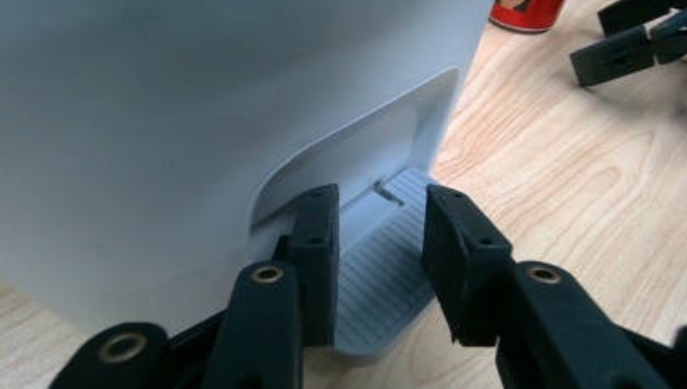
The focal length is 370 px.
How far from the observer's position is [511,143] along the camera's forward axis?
0.642ft

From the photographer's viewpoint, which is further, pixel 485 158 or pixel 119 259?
pixel 485 158

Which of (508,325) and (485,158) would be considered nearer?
(508,325)

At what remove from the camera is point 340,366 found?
0.381 feet

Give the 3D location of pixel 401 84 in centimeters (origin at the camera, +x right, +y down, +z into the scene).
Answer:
(1.3, -2.5, 8.2)

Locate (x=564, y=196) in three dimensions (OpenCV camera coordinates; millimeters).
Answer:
(104, 1, 172)

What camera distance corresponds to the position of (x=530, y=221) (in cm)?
16.0

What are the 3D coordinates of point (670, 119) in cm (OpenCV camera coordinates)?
(19.8, -4.5, 22.0)

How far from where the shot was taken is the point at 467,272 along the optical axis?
0.234ft

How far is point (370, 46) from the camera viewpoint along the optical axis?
0.075 meters

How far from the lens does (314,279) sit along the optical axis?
0.073 meters

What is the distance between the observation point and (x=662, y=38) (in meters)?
0.195

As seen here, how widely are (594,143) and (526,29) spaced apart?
0.434ft

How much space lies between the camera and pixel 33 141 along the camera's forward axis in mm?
44

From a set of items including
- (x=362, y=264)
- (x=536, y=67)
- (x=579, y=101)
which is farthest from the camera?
(x=536, y=67)

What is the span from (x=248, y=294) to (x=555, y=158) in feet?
0.599

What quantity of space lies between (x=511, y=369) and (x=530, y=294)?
1.5cm

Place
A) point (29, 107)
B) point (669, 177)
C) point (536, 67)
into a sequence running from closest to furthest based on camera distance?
point (29, 107) < point (669, 177) < point (536, 67)

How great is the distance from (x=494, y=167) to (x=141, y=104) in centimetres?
16.8

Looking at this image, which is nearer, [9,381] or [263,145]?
[263,145]

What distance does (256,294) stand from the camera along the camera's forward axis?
0.063 m

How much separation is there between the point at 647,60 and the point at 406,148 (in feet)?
0.603
